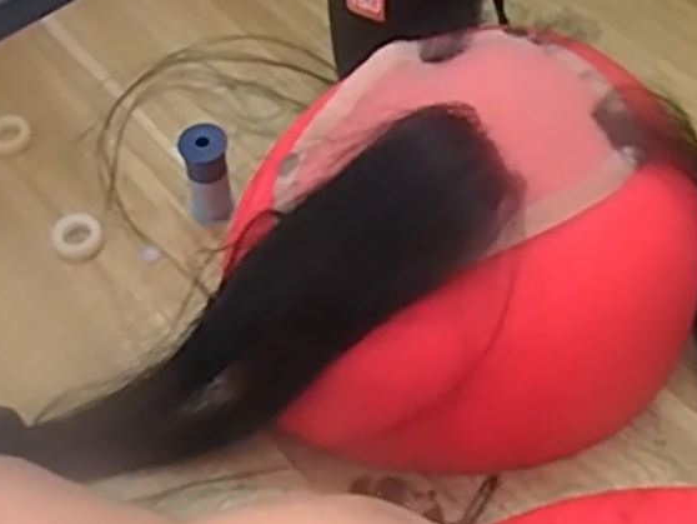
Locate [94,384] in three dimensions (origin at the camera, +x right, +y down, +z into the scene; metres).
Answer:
(-0.110, 0.053, 0.416)

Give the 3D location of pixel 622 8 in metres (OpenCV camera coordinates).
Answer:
(0.144, -0.135, 0.539)

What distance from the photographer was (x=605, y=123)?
0.347m

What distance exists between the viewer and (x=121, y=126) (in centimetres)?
50.5

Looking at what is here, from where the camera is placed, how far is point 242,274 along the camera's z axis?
0.355 metres

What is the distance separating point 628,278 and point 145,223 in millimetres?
226

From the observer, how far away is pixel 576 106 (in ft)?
1.149

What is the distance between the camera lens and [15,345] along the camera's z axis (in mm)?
427

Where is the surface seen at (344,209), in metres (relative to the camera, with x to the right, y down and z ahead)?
(-0.002, -0.018, 0.338)

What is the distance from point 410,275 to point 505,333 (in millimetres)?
37

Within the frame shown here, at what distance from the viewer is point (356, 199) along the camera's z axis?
13.26 inches

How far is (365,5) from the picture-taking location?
42.8 centimetres

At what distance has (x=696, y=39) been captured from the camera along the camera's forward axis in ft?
1.761

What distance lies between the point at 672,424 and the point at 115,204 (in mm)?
269

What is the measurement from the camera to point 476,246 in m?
0.327
